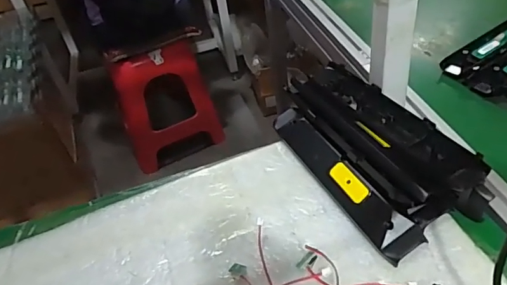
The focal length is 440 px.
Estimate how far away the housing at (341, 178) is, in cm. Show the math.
Opposite edges: (279, 117), (412, 251)
True size ≈ 24.3 cm
Apparent size = sqrt((412 - 279)^2 + (251 - 117)^2) = 189 px
Distance from the camera = focal length * true size / apparent size = 440 * 24.3 / 189 = 56.6 cm
